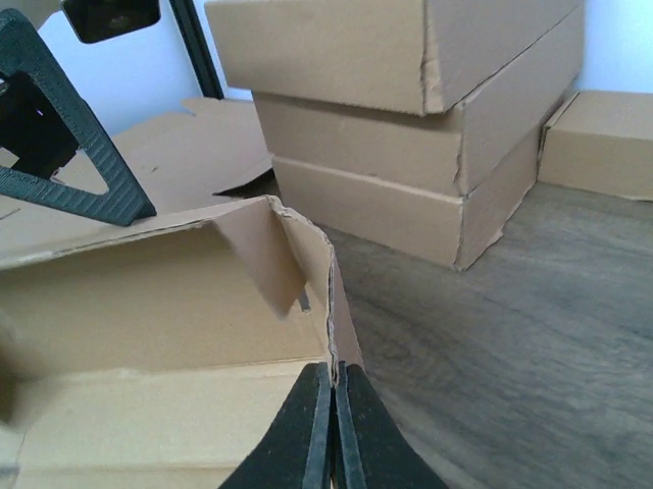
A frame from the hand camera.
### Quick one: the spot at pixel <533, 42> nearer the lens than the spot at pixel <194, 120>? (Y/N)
Y

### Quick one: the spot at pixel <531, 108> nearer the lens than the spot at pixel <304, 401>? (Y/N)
N

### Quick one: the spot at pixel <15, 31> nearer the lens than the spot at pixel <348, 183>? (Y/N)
Y

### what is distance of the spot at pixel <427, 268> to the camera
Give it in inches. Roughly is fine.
12 in

